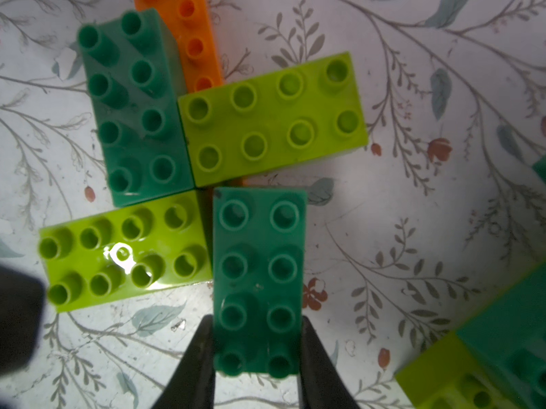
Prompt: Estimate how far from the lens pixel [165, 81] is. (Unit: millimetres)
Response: approximately 82 millimetres

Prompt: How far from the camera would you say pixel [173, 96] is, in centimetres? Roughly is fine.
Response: approximately 8 centimetres

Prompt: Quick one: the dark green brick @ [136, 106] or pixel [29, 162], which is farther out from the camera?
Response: pixel [29, 162]

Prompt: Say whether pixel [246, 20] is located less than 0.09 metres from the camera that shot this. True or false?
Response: false

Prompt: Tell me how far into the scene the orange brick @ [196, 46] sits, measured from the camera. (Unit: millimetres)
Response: approximately 99 millimetres

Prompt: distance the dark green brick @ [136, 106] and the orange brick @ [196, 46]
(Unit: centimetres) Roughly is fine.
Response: approximately 4 centimetres

